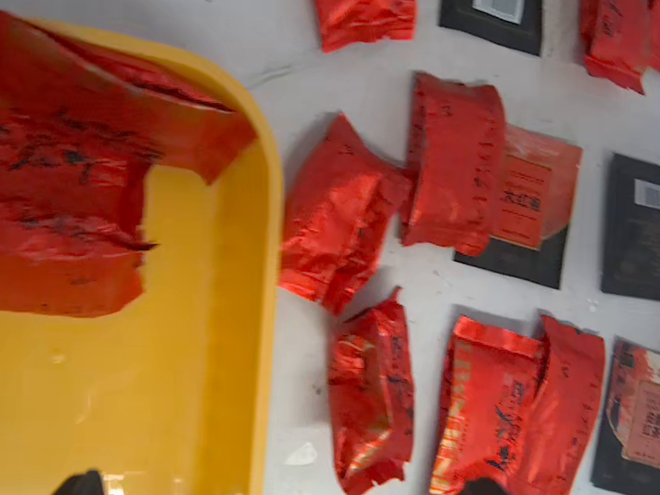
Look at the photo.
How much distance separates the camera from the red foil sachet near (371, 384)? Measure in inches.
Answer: 10 in.
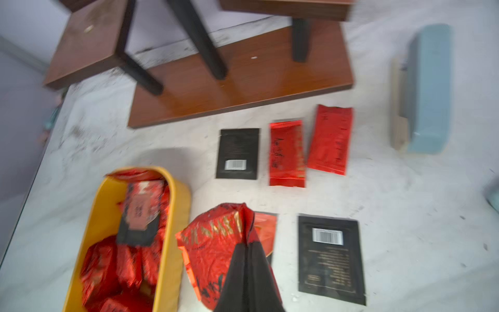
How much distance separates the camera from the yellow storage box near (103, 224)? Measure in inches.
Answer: 12 in.
